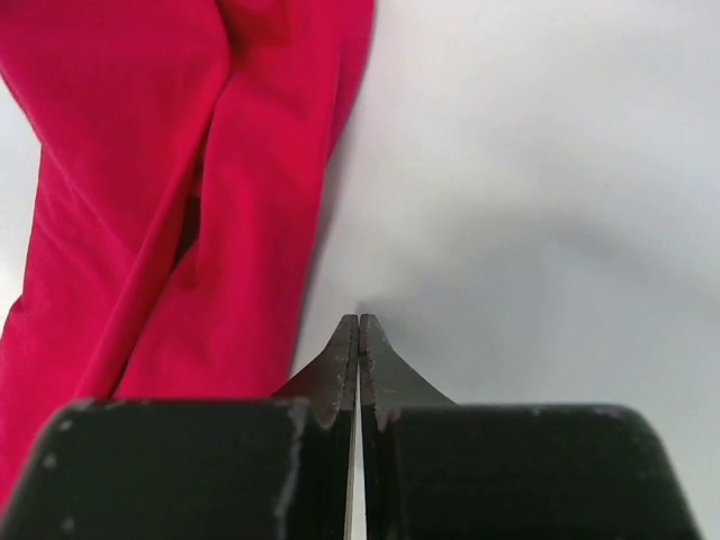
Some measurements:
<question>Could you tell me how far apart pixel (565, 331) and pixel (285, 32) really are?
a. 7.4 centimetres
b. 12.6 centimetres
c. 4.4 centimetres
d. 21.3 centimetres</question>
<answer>b.</answer>
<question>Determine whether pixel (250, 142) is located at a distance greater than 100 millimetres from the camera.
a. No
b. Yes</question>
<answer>b.</answer>
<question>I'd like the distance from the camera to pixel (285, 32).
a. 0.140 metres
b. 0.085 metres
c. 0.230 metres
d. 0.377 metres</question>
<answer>a.</answer>
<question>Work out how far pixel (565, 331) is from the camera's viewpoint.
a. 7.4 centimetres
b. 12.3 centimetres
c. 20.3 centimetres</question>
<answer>b.</answer>
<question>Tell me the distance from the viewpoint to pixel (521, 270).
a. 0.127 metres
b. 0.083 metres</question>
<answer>a.</answer>
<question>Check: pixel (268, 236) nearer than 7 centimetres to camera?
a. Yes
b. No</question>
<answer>b.</answer>
